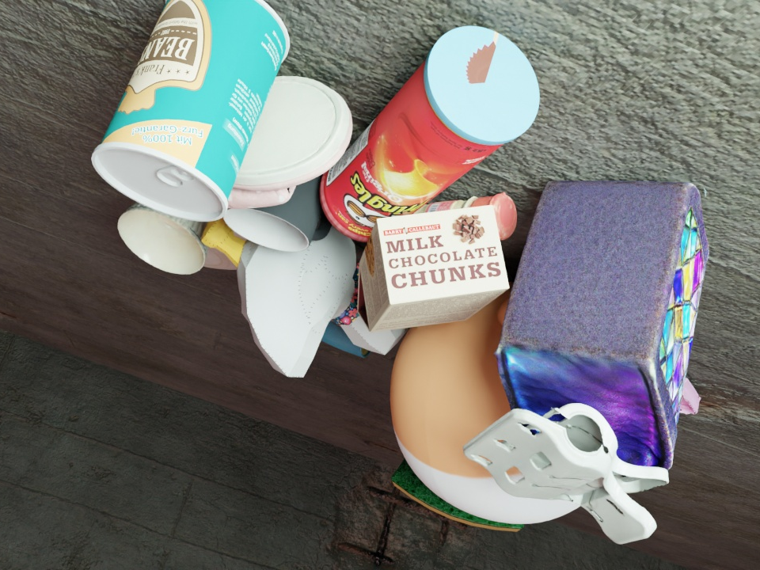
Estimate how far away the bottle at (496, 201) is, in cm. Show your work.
Opposite edges: (422, 205), (512, 235)
True size across the view ≈ 9.0 cm
Apparent size = √((512 - 422)² + (235 - 205)²) = 95 px
Focal length ≈ 730 px
Depth = focal length × true size / apparent size = 730 × 9.0 / 95 = 69.2 cm
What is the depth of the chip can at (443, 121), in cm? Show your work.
Opposite edges: (515, 44), (352, 239)
True size across the view ≈ 19.6 cm
Apparent size = √((515 - 352)² + (239 - 44)²) = 254 px
Depth = focal length × true size / apparent size = 730 × 19.6 / 254 = 56.3 cm
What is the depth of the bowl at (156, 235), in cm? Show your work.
Opposite edges: (117, 228), (205, 254)
True size across the view ≈ 11.4 cm
Apparent size = √((205 - 117)² + (254 - 228)²) = 92 px
Depth = focal length × true size / apparent size = 730 × 11.4 / 92 = 90.5 cm
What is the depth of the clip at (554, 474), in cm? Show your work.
Opposite edges: (467, 444), (656, 529)
True size across the view ≈ 16.7 cm
Apparent size = √((656 - 467)² + (529 - 444)²) = 207 px
Depth = focal length × true size / apparent size = 730 × 16.7 / 207 = 58.9 cm
